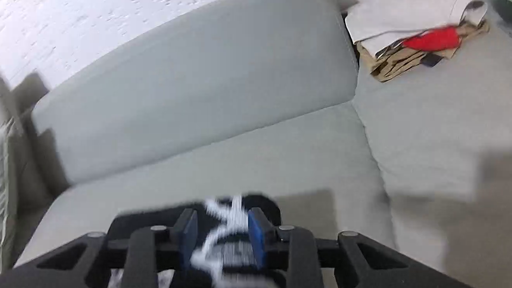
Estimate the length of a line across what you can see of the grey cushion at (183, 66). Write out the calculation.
Real size ~ 25.3 cm
Endpoints: (170, 22), (208, 143)
Size in the image = sqrt((208 - 170)**2 + (143 - 22)**2) = 127 px
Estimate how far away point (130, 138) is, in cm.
62.6
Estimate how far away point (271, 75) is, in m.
0.497
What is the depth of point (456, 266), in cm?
16.6
